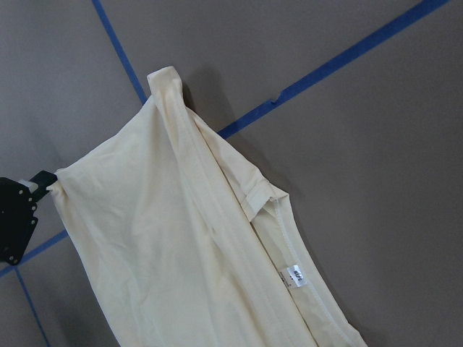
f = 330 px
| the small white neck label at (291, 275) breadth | 0.020m |
